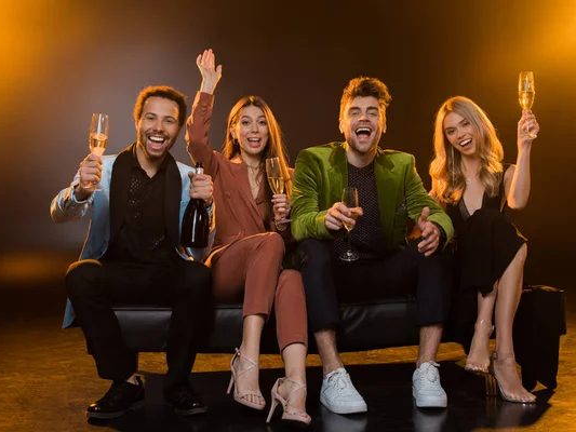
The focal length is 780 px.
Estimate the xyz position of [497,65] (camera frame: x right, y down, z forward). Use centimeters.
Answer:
(196, -141, 729)

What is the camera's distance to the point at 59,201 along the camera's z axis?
3.07 metres

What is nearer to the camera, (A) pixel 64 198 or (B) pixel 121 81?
(A) pixel 64 198

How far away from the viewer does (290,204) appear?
3.32 metres

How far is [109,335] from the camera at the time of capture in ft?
9.61

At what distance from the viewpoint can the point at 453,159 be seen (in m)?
3.64

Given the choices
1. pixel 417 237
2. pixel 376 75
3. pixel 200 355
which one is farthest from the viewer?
pixel 376 75

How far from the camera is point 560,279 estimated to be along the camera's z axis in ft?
20.9

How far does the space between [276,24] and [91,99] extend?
6.06 feet

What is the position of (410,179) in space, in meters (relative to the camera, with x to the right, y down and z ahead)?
(0.54, -0.16, 3.47)

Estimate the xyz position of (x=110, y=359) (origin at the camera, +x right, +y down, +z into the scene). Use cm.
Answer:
(-66, 54, 293)

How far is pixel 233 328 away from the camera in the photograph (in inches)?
123

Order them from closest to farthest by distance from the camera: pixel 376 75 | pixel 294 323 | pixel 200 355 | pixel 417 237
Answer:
pixel 294 323, pixel 417 237, pixel 200 355, pixel 376 75

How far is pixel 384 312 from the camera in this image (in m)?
3.19

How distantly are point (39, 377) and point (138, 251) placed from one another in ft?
2.80

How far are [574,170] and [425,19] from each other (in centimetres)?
198

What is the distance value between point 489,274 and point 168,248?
51.9 inches

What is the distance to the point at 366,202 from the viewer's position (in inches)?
135

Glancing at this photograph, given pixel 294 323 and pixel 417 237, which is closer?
pixel 294 323

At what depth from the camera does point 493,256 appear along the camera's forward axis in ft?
10.3

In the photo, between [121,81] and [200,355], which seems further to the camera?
[121,81]

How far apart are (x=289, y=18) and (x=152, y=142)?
4.27 meters

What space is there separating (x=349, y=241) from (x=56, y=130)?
15.9ft
